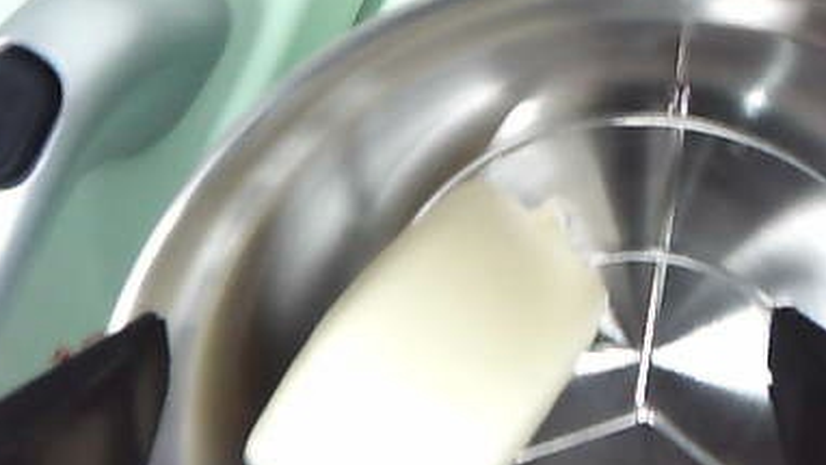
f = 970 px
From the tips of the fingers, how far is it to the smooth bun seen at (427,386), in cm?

2.0 cm

